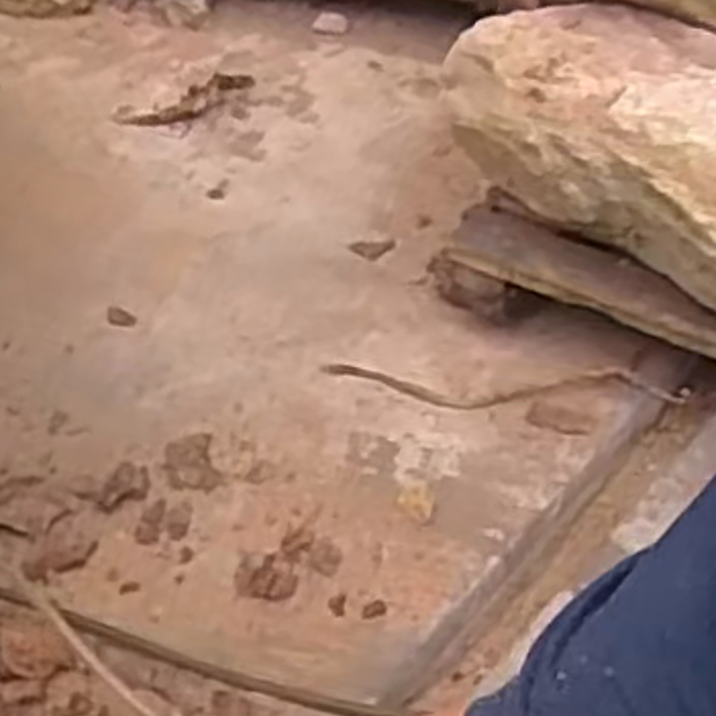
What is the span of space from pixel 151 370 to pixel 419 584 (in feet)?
1.525

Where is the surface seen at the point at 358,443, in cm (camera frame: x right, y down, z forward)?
(0.0, 8.9, 127.6)

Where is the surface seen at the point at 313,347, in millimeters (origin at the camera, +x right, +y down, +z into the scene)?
(-51, -11, 1414)

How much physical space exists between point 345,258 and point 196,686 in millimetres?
652

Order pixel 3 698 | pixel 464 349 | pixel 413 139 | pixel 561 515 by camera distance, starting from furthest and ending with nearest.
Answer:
pixel 413 139
pixel 464 349
pixel 561 515
pixel 3 698

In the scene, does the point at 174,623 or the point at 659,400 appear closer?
the point at 174,623

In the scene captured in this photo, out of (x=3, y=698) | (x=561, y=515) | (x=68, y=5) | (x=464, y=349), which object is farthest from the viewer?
(x=68, y=5)

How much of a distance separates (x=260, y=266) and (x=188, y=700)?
0.662 m

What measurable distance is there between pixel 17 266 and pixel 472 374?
2.086 ft

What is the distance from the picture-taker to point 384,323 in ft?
4.737

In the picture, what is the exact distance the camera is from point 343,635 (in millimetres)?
1081

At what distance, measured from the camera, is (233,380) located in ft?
4.542

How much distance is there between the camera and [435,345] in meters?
1.397

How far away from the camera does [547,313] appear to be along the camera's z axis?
54.19 inches

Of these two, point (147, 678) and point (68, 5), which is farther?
point (68, 5)

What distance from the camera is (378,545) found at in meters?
1.163

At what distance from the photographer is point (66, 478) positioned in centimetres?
127.9

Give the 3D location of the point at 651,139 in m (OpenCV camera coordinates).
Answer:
(0.268, -0.198, 1.125)

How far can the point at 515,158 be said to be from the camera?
1.254m

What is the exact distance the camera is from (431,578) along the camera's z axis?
1.120 m

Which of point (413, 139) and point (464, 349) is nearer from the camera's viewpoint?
point (464, 349)

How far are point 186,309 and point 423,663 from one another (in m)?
0.615

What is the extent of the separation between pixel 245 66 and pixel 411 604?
1.188 meters
